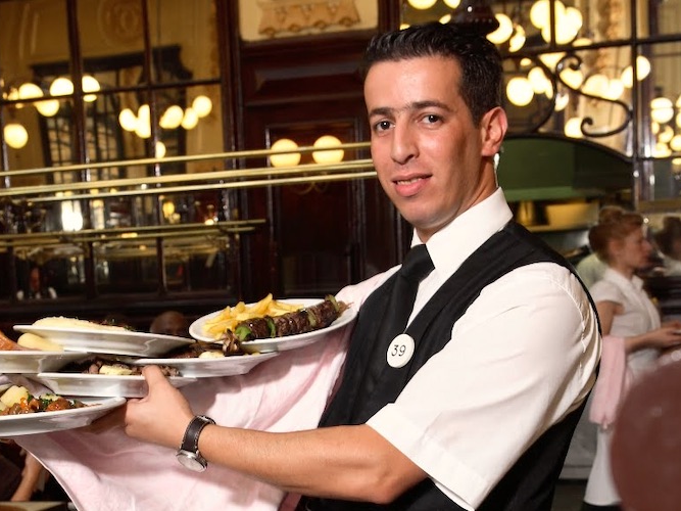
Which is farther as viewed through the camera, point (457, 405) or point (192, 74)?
point (192, 74)

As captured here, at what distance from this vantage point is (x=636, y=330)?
166 inches

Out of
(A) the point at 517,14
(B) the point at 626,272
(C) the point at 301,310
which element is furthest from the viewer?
(A) the point at 517,14

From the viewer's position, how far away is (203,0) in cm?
532

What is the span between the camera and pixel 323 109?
526cm

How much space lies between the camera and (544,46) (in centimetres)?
503

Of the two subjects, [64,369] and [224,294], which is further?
[224,294]

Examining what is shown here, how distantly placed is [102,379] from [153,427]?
0.36 feet

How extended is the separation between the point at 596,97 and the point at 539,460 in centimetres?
392

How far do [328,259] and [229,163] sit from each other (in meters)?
0.80

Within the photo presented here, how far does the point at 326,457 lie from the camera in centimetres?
127

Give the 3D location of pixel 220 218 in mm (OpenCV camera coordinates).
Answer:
(-707, -219, 5279)

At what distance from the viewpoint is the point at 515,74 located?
506cm

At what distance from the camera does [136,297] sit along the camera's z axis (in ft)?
17.9

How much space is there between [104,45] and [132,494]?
441cm

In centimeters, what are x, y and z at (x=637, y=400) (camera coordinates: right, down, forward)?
(9, 4, 29)

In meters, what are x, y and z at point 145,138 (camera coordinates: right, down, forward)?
(-1.18, -0.71, 5.39)

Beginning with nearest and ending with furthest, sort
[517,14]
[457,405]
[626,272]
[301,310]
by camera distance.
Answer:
[457,405] < [301,310] < [626,272] < [517,14]

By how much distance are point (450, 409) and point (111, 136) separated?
15.0 ft

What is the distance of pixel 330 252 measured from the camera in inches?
208

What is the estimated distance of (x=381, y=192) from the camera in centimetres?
517

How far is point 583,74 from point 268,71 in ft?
5.77

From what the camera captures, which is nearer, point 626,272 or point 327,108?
point 626,272
